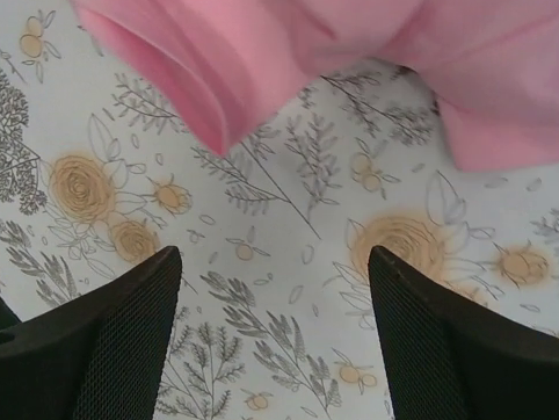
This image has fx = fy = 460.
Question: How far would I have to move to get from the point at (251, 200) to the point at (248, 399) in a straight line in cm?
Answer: 12.9 centimetres

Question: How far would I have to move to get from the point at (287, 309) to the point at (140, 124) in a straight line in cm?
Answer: 12.2 centimetres

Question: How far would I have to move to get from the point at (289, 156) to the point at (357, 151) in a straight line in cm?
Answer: 3.2 centimetres

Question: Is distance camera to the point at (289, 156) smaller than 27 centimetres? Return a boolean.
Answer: true

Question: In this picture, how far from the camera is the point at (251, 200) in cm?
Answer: 22.8 centimetres

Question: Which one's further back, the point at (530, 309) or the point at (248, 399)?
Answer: the point at (248, 399)

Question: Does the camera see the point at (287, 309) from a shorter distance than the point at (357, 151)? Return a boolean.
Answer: false

